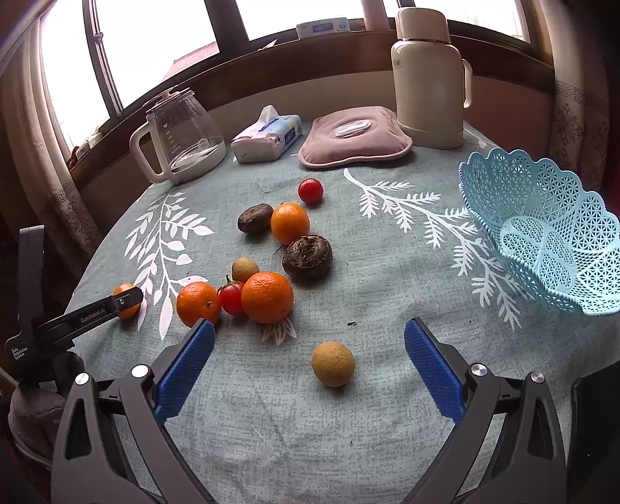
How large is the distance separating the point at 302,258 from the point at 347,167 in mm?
178

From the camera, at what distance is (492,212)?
18.6 centimetres

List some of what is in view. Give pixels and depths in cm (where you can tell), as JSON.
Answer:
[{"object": "small tan round fruit", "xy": [333, 363], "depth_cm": 12.5}, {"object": "light blue lattice basket", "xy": [542, 229]}, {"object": "cream thermos", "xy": [428, 74], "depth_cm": 24.3}]

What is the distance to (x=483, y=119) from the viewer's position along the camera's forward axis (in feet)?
1.547

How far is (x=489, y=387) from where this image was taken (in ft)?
0.170

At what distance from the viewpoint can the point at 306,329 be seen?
0.169 metres

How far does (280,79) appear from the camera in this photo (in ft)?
1.545

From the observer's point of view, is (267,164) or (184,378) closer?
(184,378)

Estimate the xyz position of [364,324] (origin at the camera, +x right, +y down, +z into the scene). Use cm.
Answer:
(4.1, 5.0, 16.1)

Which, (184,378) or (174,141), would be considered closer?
(184,378)

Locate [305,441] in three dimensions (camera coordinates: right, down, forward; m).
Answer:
(-0.001, 0.110, 0.108)

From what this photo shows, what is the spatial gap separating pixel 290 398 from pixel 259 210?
187mm

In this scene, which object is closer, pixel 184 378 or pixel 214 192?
pixel 184 378

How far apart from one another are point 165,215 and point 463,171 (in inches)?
16.59

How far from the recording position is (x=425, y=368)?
0.084m

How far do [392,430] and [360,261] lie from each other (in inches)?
5.37

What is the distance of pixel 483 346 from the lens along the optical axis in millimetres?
122

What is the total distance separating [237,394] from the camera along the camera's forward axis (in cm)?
13.9
